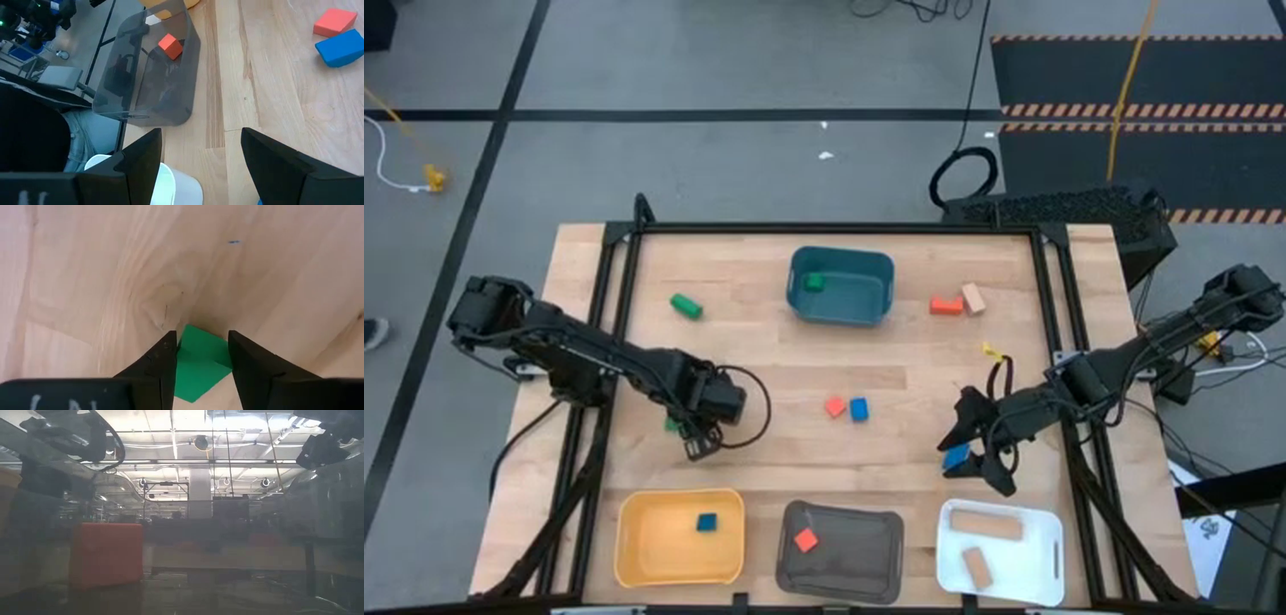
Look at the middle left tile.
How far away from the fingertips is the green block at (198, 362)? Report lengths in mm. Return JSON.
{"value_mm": 17}

